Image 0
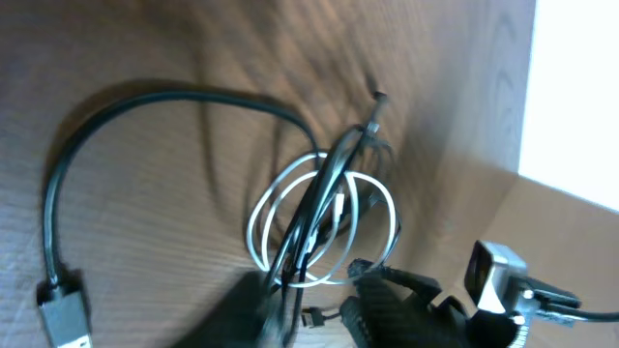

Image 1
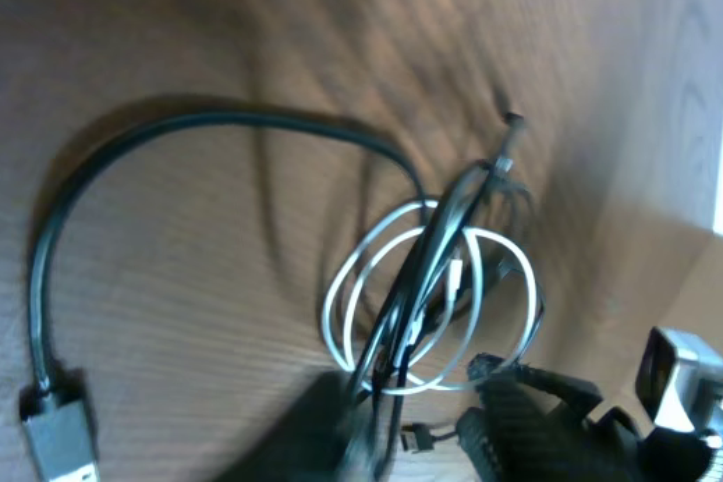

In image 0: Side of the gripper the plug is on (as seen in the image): left
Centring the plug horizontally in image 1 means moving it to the right.
